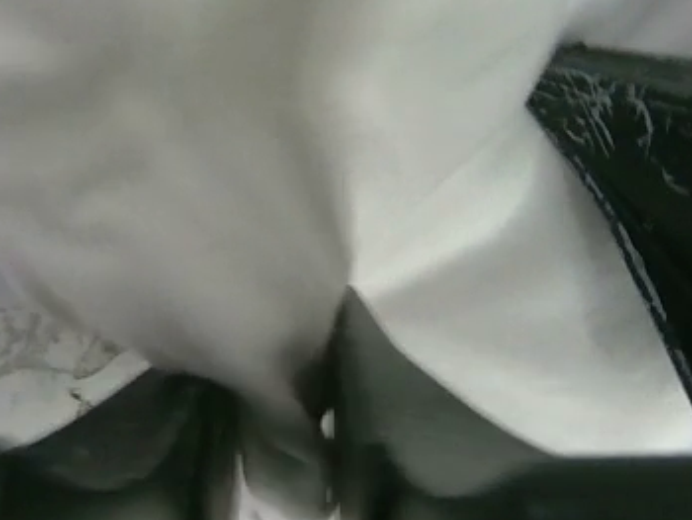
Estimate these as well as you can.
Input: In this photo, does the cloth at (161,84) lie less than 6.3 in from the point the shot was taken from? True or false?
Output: True
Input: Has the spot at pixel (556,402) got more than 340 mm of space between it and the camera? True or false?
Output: False
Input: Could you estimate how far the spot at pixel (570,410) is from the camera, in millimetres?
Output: 193 mm
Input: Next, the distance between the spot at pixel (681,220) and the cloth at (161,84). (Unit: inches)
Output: 4 in
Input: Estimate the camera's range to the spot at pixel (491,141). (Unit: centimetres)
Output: 15 cm
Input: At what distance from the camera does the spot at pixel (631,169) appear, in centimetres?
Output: 14 cm
